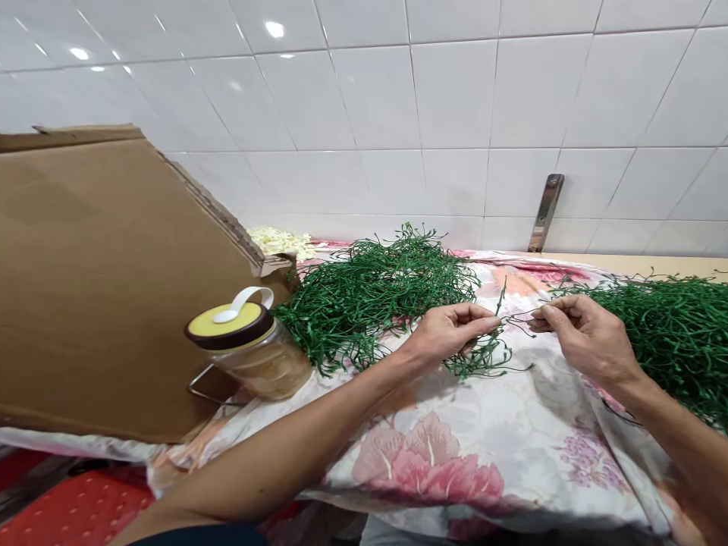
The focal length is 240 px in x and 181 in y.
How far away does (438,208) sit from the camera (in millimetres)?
611

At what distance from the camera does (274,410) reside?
382 mm

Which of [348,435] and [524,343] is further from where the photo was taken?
[524,343]

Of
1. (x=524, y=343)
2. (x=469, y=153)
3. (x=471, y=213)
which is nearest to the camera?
(x=524, y=343)

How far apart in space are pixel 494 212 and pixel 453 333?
0.475 m

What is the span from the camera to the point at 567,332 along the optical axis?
0.212m

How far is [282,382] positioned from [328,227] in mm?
559

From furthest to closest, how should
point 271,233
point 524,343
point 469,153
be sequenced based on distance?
point 271,233 → point 469,153 → point 524,343

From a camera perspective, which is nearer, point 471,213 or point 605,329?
point 605,329

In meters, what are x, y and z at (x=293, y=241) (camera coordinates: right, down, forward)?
(-0.181, -0.119, 0.814)

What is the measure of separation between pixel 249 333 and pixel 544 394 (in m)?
0.367

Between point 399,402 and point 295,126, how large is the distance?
724mm

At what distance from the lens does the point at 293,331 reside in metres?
0.392

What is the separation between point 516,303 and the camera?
0.414 metres

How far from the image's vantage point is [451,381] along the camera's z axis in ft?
1.076

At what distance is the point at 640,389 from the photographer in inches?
6.09

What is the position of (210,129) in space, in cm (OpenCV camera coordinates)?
(-31.9, -43.0, 71.5)

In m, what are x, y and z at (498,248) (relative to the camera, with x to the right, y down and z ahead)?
(0.371, -0.096, 0.618)

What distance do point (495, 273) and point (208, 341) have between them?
1.611 ft

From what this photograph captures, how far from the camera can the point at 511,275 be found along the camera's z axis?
48.8 centimetres

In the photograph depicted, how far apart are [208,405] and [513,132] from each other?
770 mm

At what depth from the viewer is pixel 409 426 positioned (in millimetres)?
300

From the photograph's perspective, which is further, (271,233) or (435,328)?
(271,233)
